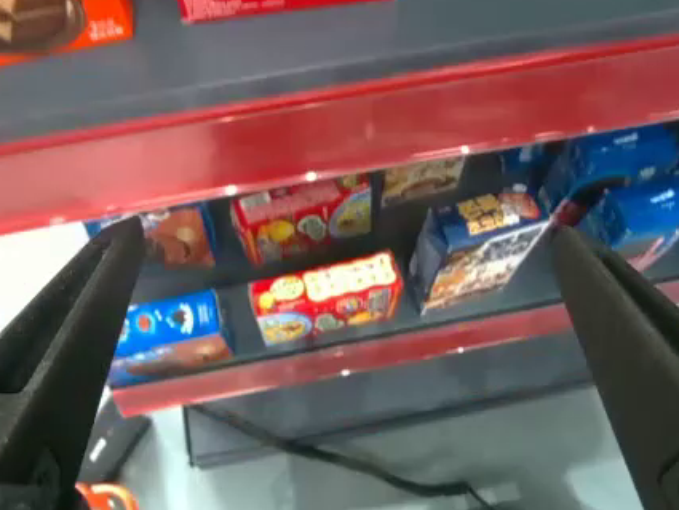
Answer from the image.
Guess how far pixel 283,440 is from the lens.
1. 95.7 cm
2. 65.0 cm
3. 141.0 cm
1

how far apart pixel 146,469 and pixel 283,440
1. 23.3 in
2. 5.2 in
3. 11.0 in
3

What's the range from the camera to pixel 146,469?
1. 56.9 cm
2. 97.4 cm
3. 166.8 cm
2

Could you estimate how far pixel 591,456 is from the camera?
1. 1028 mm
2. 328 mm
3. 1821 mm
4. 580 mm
1

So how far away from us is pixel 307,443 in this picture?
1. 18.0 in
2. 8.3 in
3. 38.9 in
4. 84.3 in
3

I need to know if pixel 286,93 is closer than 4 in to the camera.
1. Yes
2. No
2

